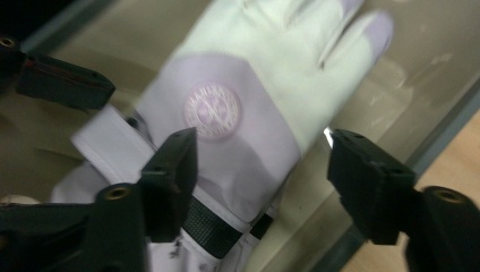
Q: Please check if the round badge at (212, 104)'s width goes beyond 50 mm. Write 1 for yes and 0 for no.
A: 0
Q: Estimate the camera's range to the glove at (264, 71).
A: 128 mm
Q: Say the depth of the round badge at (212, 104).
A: 124 mm
